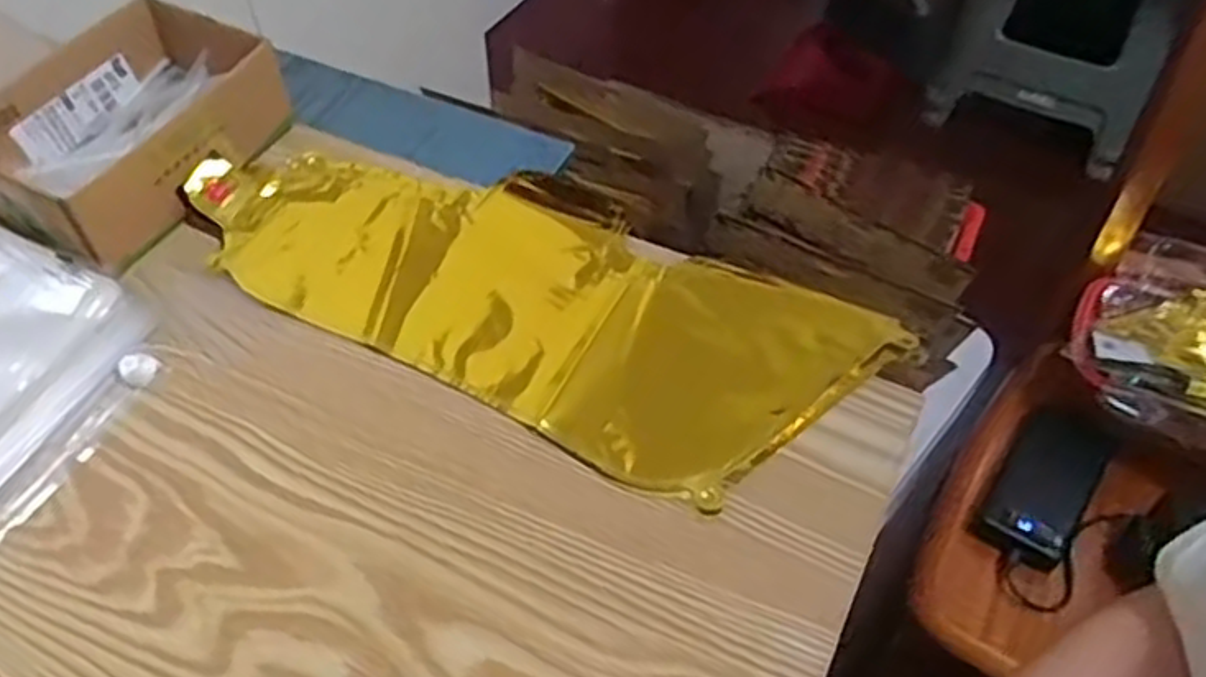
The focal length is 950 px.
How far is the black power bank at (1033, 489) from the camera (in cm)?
83.6
